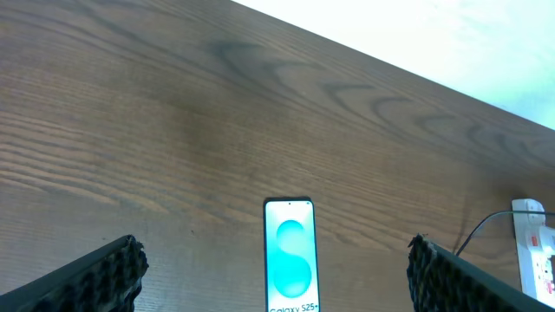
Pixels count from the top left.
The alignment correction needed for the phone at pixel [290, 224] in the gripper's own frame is 1.4 centimeters right and 18.7 centimeters down.
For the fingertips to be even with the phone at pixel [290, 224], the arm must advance 24.0 centimeters.
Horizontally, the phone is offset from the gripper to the right.
